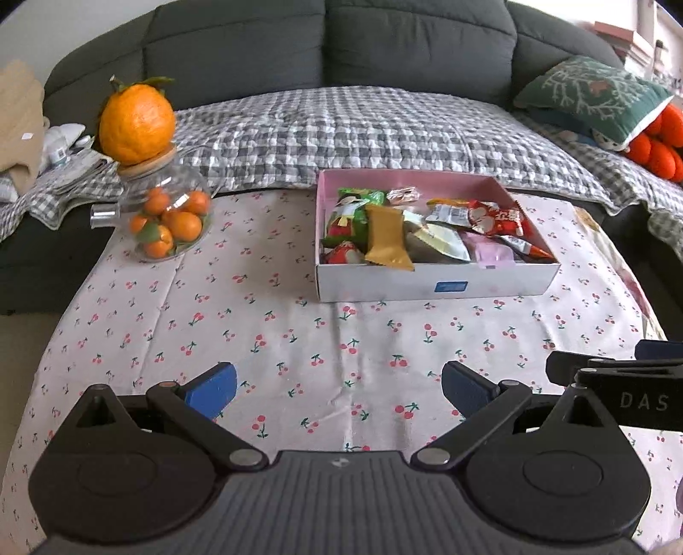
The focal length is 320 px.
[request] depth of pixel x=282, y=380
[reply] Around 24.6 cm.
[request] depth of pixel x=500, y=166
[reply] Around 43.1 cm.
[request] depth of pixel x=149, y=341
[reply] Around 27.4 cm.
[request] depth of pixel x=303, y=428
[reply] Around 21.7 cm.
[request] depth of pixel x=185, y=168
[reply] Around 35.6 cm.
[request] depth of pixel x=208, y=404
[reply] Around 10.9 cm.
